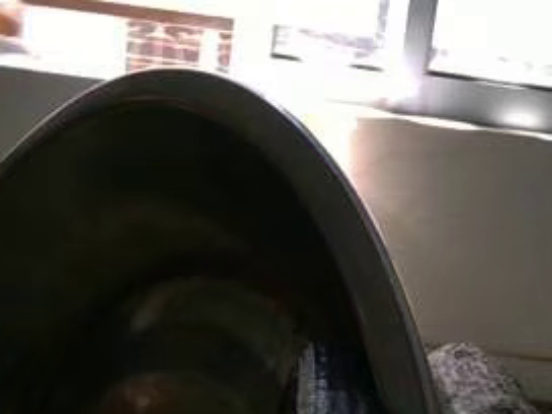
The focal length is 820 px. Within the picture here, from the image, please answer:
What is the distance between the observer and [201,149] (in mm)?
138

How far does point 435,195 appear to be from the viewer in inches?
22.06

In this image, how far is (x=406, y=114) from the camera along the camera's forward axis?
0.579m

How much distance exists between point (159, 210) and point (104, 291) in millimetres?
30

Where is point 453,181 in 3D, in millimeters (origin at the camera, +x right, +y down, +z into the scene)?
(121, -16, 559)

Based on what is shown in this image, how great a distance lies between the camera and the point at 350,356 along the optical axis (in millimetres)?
86

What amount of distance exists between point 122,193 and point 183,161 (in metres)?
0.023

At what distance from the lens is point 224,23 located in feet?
2.225

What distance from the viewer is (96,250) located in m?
0.177

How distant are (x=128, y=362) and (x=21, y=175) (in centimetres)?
4.5

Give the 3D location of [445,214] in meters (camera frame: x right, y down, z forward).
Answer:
(0.116, 0.006, 0.560)

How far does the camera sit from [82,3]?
0.694 meters

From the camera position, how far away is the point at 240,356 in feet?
0.512

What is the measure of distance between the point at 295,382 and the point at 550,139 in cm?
50.8

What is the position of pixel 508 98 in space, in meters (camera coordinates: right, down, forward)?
(0.172, -0.079, 0.611)

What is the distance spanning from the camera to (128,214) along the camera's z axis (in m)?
0.167
